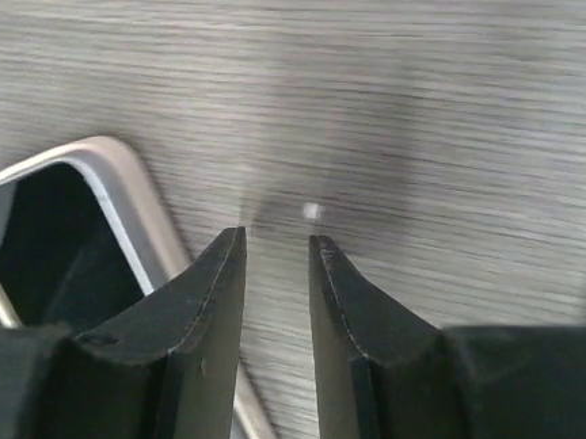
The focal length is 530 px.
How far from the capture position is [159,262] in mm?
159

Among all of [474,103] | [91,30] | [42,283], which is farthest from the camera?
[42,283]

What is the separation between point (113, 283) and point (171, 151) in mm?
45

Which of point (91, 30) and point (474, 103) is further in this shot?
point (91, 30)

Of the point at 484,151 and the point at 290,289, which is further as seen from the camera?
the point at 290,289

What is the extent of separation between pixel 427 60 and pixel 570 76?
32mm

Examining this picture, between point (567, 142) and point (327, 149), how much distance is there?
5.8cm

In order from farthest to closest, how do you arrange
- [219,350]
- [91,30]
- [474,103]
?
[91,30] → [474,103] → [219,350]

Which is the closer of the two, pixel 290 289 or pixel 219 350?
pixel 219 350

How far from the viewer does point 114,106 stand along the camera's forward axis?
6.07 inches

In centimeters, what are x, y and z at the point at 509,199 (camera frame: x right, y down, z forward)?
(5.4, -0.5, 13.2)

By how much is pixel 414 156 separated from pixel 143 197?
79 millimetres

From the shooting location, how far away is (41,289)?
17.8cm

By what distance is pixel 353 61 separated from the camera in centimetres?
13.0

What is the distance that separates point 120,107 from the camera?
0.15 m

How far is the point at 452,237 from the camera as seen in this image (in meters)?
0.14

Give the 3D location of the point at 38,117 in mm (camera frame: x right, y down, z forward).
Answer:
(-80, -32, 163)

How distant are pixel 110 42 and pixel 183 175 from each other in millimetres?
43

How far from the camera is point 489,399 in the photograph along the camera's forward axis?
0.03 m

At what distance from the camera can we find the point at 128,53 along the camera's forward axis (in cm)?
14.6

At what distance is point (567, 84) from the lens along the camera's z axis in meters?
0.12

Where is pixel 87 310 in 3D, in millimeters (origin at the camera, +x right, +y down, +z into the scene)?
(-67, 30, 173)

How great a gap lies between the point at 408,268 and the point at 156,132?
0.08 meters
